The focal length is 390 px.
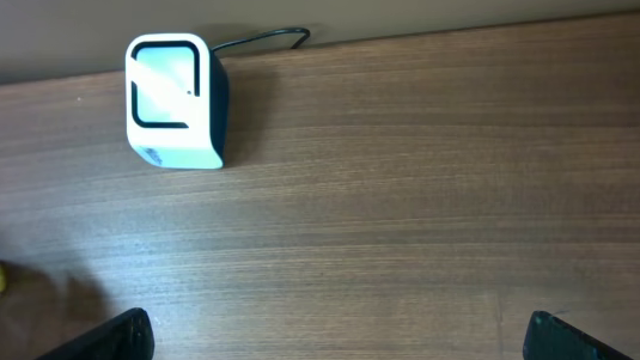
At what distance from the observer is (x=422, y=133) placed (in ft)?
1.36

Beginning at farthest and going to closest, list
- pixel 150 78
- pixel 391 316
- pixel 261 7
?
pixel 261 7, pixel 150 78, pixel 391 316

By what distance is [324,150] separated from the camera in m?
0.43

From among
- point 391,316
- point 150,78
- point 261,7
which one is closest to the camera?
point 391,316

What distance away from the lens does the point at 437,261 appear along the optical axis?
376mm

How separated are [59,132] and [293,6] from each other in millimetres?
325

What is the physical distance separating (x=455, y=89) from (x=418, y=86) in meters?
0.04

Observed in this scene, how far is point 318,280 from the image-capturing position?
38.9 centimetres

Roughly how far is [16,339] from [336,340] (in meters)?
0.34

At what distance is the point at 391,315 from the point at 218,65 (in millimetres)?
310

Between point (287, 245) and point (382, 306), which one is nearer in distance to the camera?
point (382, 306)

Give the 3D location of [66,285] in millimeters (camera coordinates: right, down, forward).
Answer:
(-275, 115, 430)

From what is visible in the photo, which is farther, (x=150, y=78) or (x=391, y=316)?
(x=150, y=78)

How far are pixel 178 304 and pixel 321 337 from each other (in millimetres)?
152

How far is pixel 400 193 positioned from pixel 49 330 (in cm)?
39.8

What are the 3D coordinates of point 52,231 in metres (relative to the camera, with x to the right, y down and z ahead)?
(-0.304, 0.059, 0.451)

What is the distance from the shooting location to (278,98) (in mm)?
455

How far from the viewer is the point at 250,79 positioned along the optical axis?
467 millimetres

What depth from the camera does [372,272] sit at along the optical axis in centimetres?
38.3

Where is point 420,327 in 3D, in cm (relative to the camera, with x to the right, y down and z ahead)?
(9.6, 14.0, 36.2)

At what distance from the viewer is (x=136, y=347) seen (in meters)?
0.09

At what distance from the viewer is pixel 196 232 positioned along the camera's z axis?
424mm

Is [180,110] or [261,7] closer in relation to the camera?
[180,110]
